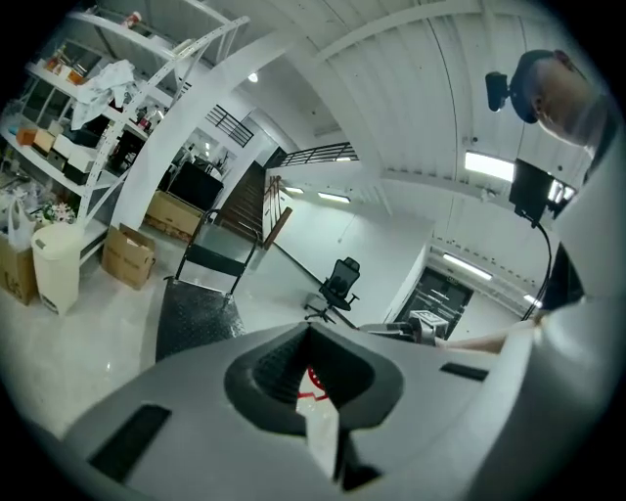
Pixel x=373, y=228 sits 11.2 feet from the camera.
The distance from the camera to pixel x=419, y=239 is 8.8 feet.
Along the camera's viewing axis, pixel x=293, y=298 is 7.7 feet out.
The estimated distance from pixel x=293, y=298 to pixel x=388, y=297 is 6.0 feet.
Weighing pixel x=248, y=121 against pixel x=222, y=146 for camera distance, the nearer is pixel x=222, y=146.
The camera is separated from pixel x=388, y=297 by 8.7 feet.
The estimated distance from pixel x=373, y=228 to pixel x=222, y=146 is 21.8 feet.
